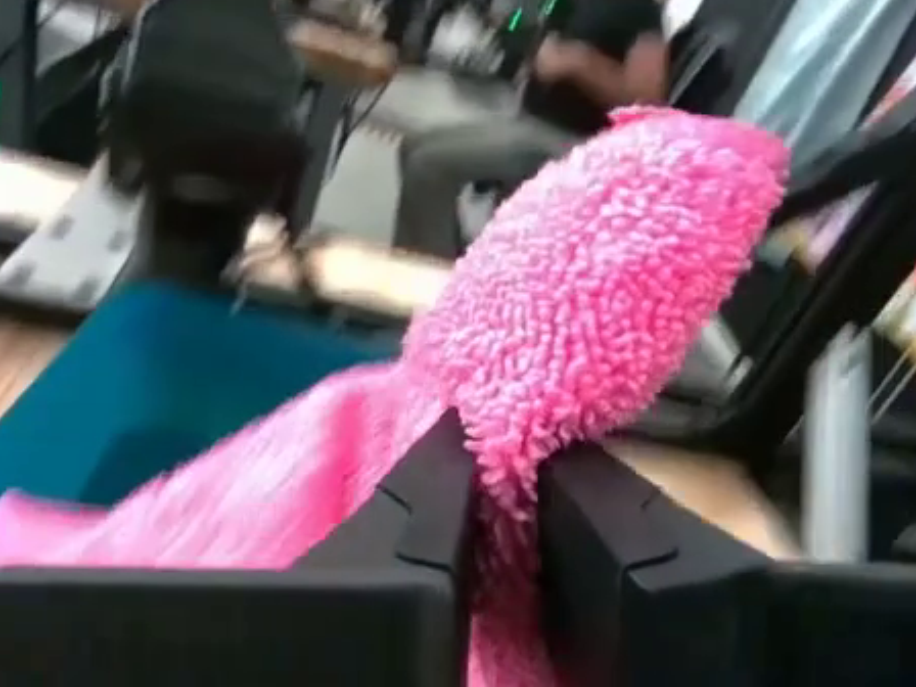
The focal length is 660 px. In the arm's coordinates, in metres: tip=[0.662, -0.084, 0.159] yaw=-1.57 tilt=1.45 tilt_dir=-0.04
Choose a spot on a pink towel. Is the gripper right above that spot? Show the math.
Pink towel: at (506, 465)
Spot straight below the gripper: (505, 440)
Offset right in the picture ~ -0.006 m
Offset up in the picture ~ -0.022 m
Picture right, in the arm's axes = (cos(yaw), sin(yaw)) = (cos(-1.57), sin(-1.57)) = (0.001, -1.000)
Picture up, in the arm's axes = (-sin(yaw), cos(yaw)) = (1.000, 0.001)
Move = offset right * picture right + offset up * picture up = -0.006 * (0.001, -1.000) + (-0.022) * (1.000, 0.001) = (-0.022, 0.006) m
Target = tip + move = (0.662, -0.084) + (-0.022, 0.006) = (0.640, -0.078) m
Distance to move = sqrt((-0.022)**2 + 0.006**2) = 0.023 m
Lined up (within 0.02 m)? 0.023 >= 0.02, so no
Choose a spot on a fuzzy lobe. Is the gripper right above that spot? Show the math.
Fuzzy lobe: at (624, 281)
Spot straight below the gripper: (505, 440)
Offset right in the picture ~ 0.005 m
Offset up in the picture ~ -0.005 m, ignoring height (the point only appears above the landing spot because of the viewpoint)
Picture right, in the arm's axes = (cos(yaw), sin(yaw)) = (cos(-1.57), sin(-1.57)) = (0.001, -1.000)
Picture up, in the arm's axes = (-sin(yaw), cos(yaw)) = (1.000, 0.001)
Move = offset right * picture right + offset up * picture up = 0.005 * (0.001, -1.000) + (-0.005) * (1.000, 0.001) = (-0.005, -0.005) m
Target = tip + move = (0.662, -0.084) + (-0.005, -0.005) = (0.657, -0.089) m
Distance to move = sqrt((-0.005)**2 + (-0.005)**2) = 0.007 m
Lined up (within 0.02 m)? 0.007 < 0.02, so yes
